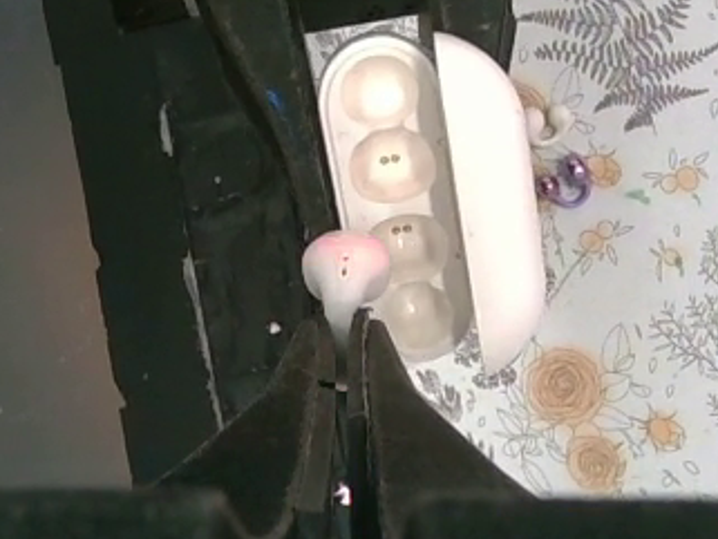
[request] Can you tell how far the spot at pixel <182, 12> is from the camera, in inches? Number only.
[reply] 19.8
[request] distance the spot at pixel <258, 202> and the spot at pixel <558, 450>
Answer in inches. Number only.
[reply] 8.3
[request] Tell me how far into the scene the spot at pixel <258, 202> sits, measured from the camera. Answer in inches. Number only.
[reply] 19.5
